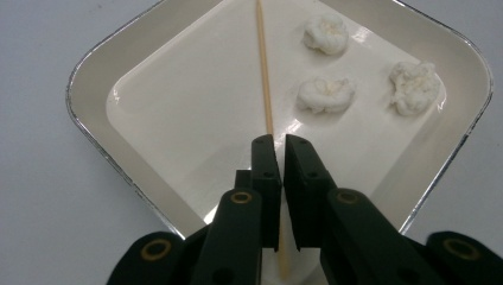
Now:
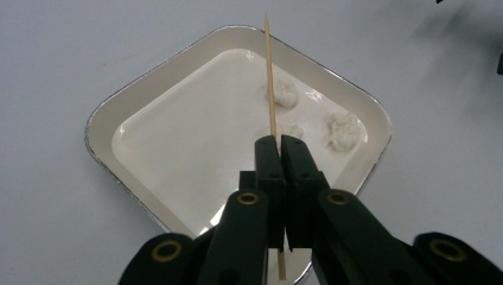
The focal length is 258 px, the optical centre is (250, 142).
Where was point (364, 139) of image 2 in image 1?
[443, 99]
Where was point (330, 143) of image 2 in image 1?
[393, 104]
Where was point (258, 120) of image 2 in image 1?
[292, 73]
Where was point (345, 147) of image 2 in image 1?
[416, 111]
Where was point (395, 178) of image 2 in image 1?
[488, 155]
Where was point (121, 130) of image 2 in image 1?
[118, 88]
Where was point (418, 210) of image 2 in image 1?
out of view
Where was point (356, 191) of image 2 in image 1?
[436, 177]
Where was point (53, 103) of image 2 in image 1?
[39, 56]
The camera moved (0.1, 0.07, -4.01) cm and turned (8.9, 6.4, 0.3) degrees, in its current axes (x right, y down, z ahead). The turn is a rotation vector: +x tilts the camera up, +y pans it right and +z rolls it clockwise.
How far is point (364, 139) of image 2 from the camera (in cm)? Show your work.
Match in image 1: (443, 99)
Lens distortion: small
Without the rotation = (443, 99) rotated by (-8.9, -6.4, -0.3) degrees = (399, 140)
Disparity in x = 399 - 364 = 35 px
Pixels from centre = 399 - 250 = 149 px
Depth = (focal length * move right - pixels from centre * move ahead) / disparity = (258 * 0.1 - 149 * (-4.01)) / 35 = (25.8 - (-597.49)) / 35 = 623.29 / 35 = 17.8 cm
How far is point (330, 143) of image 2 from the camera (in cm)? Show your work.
Match in image 1: (393, 104)
Lens distortion: small
Without the rotation = (393, 104) rotated by (-8.9, -6.4, -0.3) degrees = (356, 145)
Disparity in x = 356 - 330 = 26 px
Pixels from centre = 356 - 250 = 106 px
Depth = (focal length * move right - pixels from centre * move ahead) / disparity = (258 * 0.1 - 106 * (-4.01)) / 26 = (25.8 - (-425.06)) / 26 = 450.86 / 26 = 17.3 cm
